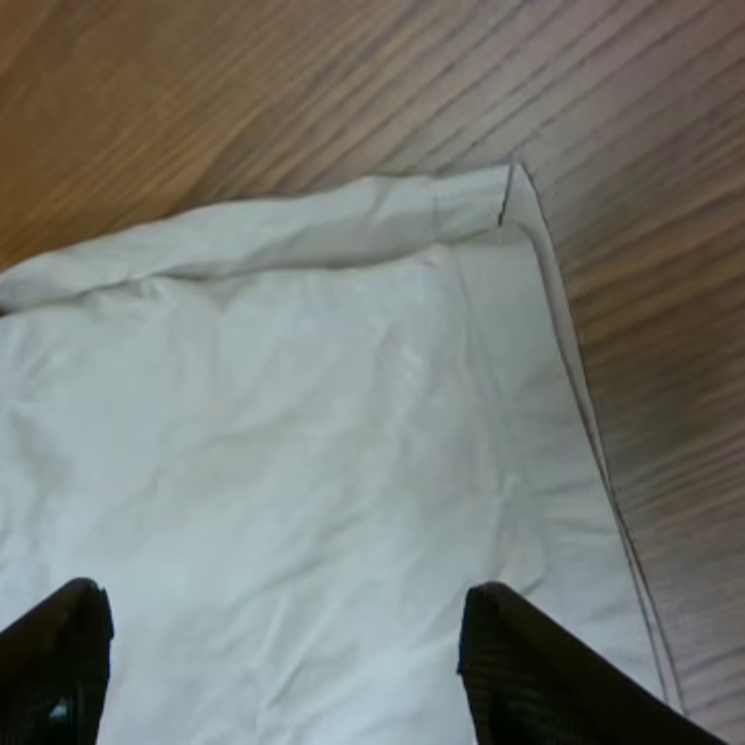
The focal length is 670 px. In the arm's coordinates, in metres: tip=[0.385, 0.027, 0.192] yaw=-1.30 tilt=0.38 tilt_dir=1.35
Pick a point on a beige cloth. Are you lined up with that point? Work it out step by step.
Beige cloth: at (278, 443)
Where the gripper would land: (449, 341)
Error right in the image ≈ -0.077 m
Error up in the image ≈ -0.056 m
Image right, in the arm's axes = (cos(yaw), sin(yaw)) = (cos(-1.30), sin(-1.30)) = (0.267, -0.964)
Image up, in the arm's axes = (-sin(yaw), cos(yaw)) = (0.964, 0.267)
Move = error right × image right + error up × image up = -0.077 × (0.267, -0.964) + (-0.056) × (0.964, 0.267) = (-0.075, 0.059) m
Goal = tip + move = (0.385, 0.027) + (-0.075, 0.059) = (0.310, 0.086) m
Length of the move = √((-0.075)² + 0.059²) = 0.095 m
Lined up (within 0.02 m)? 0.095 ≥ 0.02, so no
